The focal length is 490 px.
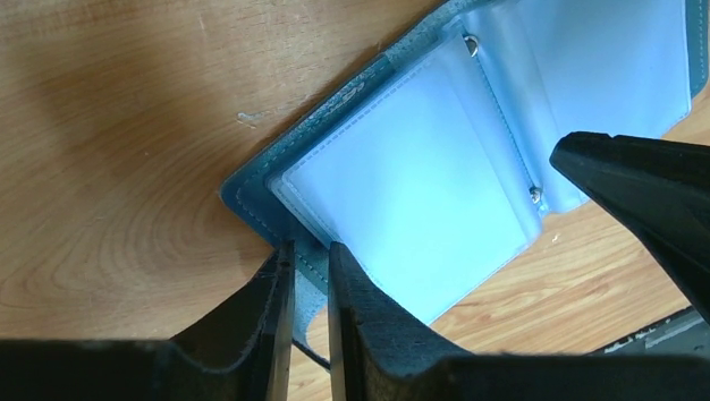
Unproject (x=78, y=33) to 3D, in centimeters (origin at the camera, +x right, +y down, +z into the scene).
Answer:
(-5.7, -3.5, 9.6)

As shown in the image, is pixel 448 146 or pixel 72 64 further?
pixel 448 146

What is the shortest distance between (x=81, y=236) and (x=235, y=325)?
6.4cm

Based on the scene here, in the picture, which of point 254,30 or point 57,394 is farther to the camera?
point 254,30

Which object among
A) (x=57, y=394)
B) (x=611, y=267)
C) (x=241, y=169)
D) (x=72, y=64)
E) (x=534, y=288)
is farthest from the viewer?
(x=611, y=267)

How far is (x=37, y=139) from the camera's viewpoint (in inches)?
4.06

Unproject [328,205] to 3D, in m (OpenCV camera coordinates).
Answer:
(-0.008, 0.001, 0.139)

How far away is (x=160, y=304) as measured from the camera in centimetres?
14.2

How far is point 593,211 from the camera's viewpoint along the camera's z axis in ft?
0.709

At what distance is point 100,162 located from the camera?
0.112m

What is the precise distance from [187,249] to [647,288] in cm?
25.3

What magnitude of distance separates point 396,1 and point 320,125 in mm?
37

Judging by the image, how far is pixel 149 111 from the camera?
0.364 feet

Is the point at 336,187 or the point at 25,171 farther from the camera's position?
the point at 336,187

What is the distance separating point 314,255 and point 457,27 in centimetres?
7.7

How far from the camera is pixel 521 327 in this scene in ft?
0.800

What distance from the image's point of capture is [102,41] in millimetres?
99

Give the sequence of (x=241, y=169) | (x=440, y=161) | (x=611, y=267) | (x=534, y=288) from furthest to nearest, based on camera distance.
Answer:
(x=611, y=267), (x=534, y=288), (x=440, y=161), (x=241, y=169)

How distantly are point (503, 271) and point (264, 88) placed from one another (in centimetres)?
13.6

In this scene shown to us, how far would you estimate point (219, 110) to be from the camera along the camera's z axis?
119mm

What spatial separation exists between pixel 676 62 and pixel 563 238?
0.080 meters

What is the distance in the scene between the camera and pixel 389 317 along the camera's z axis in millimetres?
90

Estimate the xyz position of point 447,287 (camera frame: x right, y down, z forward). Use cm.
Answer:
(3.3, 3.1, 18.0)
